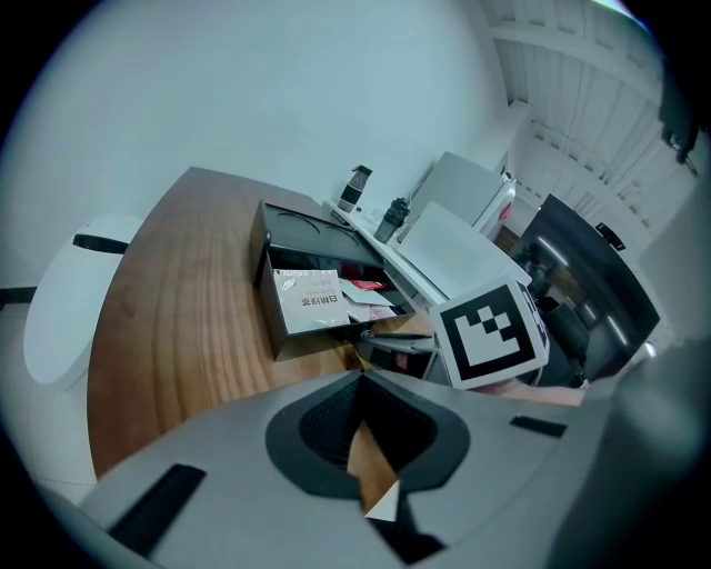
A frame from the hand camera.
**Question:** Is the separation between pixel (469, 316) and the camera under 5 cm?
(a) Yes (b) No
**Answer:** (b) No

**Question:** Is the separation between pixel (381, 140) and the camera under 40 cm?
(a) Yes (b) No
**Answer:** (b) No

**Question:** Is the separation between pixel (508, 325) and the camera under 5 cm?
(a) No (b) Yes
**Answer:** (a) No

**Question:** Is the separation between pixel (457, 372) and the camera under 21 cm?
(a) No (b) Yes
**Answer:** (b) Yes

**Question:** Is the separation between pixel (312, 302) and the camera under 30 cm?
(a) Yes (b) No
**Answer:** (a) Yes

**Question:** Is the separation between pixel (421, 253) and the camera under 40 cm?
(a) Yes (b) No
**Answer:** (b) No

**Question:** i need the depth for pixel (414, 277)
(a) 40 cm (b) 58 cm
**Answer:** (b) 58 cm

